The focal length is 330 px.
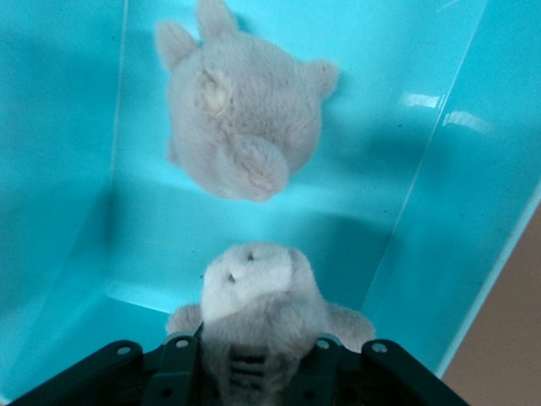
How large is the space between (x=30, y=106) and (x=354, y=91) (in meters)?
0.187

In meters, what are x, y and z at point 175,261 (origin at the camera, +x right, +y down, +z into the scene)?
(-0.081, 0.046, 0.271)

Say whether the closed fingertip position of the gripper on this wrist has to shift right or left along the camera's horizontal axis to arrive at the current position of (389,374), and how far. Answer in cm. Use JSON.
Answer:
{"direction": "right", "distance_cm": 4.6}

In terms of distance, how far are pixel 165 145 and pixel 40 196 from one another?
0.280ft

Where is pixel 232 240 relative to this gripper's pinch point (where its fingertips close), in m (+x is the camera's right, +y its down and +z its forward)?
(-0.022, -0.035, 0.097)

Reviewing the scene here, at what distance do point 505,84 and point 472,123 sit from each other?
2.5cm

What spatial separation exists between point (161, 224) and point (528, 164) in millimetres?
236

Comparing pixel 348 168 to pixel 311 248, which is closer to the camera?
pixel 348 168

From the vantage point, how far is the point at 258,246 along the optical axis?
137 mm

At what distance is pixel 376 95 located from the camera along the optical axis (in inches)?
8.66

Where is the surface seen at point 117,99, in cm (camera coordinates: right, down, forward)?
(-10.8, -7.5, 22.7)

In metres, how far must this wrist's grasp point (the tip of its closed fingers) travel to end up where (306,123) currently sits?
0.109

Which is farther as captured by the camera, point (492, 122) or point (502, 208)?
point (492, 122)

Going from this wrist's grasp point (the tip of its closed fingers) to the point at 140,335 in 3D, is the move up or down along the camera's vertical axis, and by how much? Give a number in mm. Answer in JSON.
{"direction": "down", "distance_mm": 41}

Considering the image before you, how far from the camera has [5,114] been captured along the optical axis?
0.150m

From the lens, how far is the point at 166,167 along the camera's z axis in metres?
0.244

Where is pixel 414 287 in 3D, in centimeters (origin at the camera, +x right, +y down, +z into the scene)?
(9.1, 5.2, 21.0)

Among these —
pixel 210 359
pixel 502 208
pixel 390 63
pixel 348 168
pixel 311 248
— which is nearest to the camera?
pixel 210 359

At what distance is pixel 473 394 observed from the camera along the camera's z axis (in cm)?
29.9

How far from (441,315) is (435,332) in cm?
1.0

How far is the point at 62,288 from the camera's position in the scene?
0.740ft

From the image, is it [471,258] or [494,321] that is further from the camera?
[494,321]

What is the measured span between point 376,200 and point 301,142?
0.099 metres

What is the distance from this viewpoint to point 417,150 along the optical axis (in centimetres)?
23.1

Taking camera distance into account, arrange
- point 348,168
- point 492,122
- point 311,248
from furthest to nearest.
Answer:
point 311,248 > point 348,168 > point 492,122

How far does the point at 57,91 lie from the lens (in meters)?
0.174

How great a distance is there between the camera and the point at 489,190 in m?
0.165
